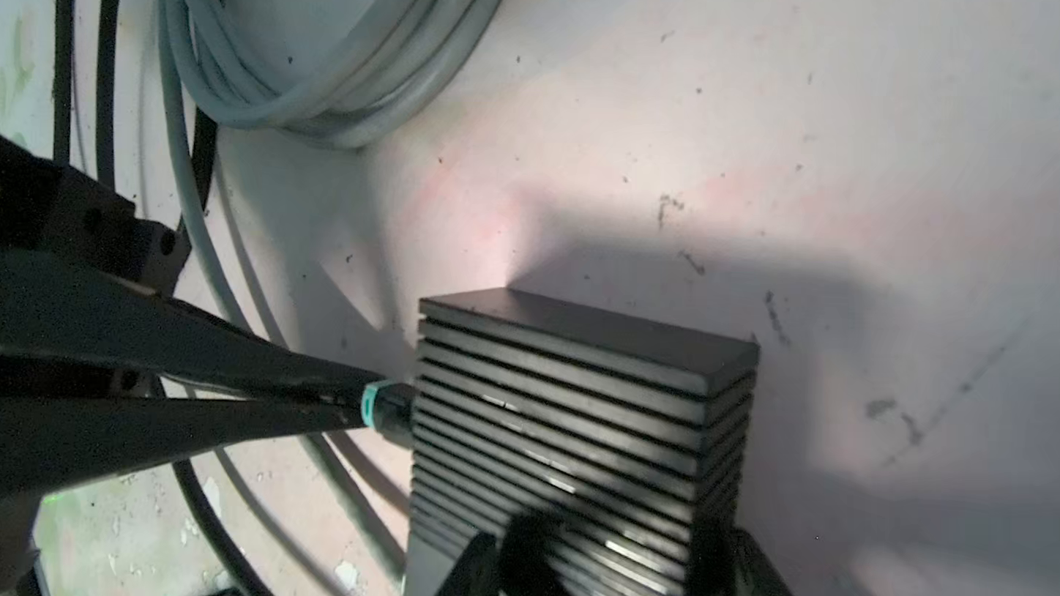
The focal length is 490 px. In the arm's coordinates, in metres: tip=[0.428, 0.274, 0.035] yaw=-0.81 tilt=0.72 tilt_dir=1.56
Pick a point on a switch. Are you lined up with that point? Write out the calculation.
Switch: pixel (572, 424)
Going straight down, the gripper lands at: (596, 557)
Offset right in the image ~ 0.001 m
Offset up in the image ~ 0.026 m
Image right, in the arm's axes = (cos(yaw), sin(yaw)) = (cos(-0.81), sin(-0.81)) = (0.689, -0.724)
Image up, in the arm's axes = (-sin(yaw), cos(yaw)) = (0.724, 0.689)
Move = offset right * image right + offset up * image up = 0.001 * (0.689, -0.724) + 0.026 * (0.724, 0.689) = (0.020, 0.017) m
New position = tip + move = (0.428, 0.274) + (0.020, 0.017) = (0.448, 0.291) m
Distance to move = sqrt(0.020**2 + 0.017**2) = 0.026 m
Lined up (within 0.02 m)? 0.026 >= 0.02, so no
